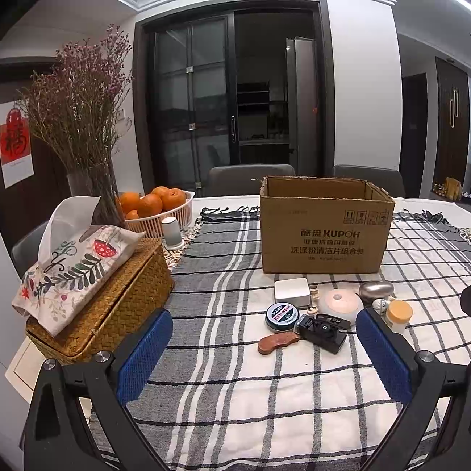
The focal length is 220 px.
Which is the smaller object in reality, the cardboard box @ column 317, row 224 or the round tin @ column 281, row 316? the round tin
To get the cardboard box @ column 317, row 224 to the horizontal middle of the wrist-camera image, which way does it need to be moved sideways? left
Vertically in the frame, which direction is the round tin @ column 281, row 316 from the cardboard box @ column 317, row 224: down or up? down
